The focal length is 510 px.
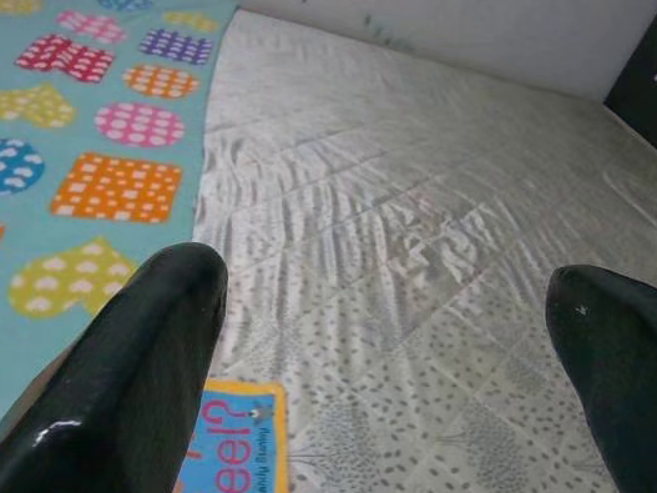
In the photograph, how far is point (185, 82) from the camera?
911mm

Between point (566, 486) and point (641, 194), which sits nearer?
point (566, 486)

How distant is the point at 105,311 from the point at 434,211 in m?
0.751

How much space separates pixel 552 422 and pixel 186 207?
494mm

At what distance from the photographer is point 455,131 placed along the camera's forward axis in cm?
107.8

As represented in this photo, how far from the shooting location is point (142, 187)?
663 mm

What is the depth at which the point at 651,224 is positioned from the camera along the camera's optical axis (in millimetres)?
996

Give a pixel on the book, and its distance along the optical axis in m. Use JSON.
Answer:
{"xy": [230, 472], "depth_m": 0.396}

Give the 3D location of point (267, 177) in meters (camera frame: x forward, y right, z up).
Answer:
(0.750, -0.088, 0.100)

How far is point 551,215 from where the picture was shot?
2.932 feet

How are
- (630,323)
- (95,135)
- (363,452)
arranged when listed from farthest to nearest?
(95,135), (363,452), (630,323)

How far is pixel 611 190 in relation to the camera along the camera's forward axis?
1.080 metres

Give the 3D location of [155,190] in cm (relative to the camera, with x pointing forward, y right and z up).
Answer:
(66.4, -22.1, 7.2)

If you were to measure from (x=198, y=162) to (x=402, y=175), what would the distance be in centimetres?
33.3

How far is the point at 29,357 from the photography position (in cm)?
44.0

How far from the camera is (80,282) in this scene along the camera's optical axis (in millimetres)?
518

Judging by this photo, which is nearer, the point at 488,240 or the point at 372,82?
the point at 488,240
